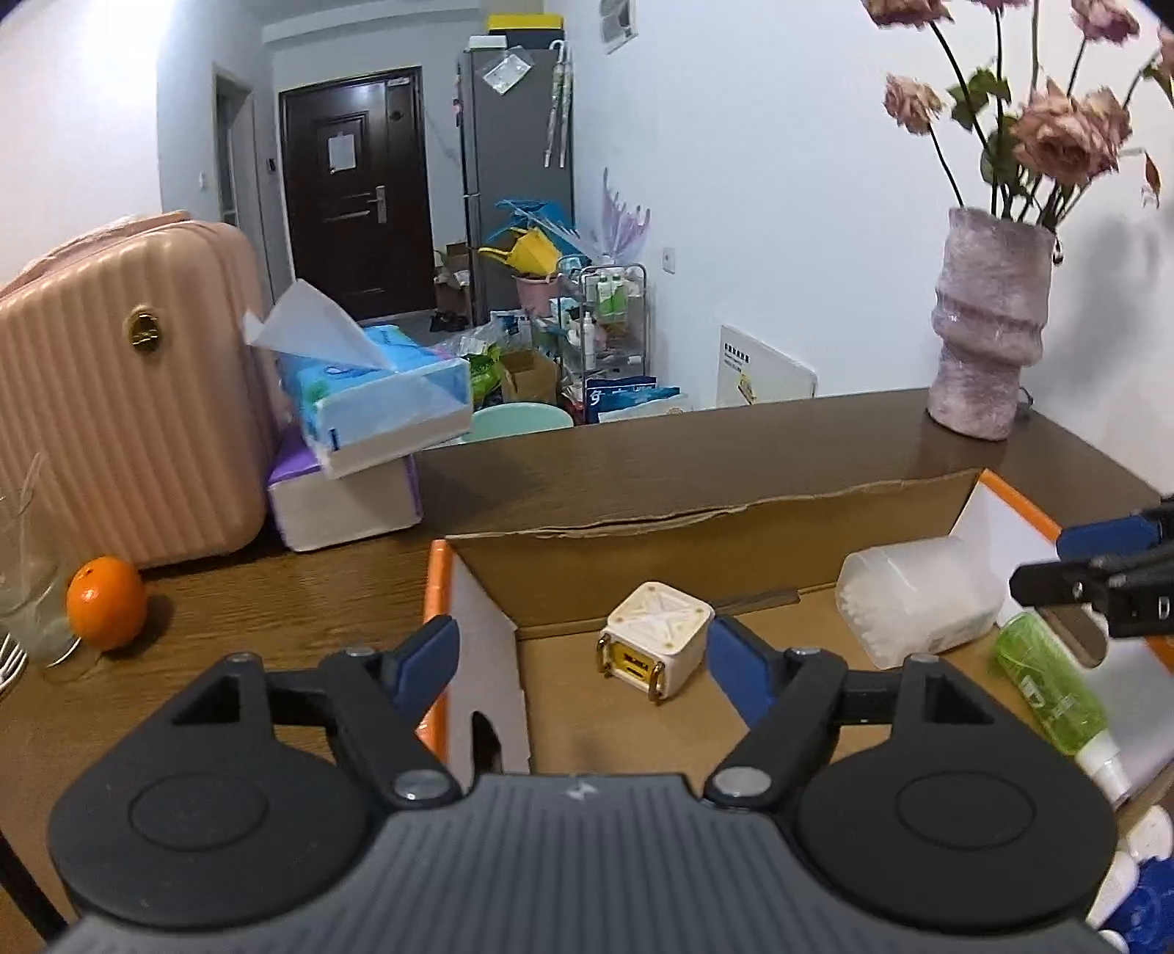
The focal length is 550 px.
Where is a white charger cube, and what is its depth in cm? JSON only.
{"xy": [656, 649], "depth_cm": 23.1}
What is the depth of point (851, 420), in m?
0.52
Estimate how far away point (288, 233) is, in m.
3.62
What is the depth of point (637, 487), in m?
0.41
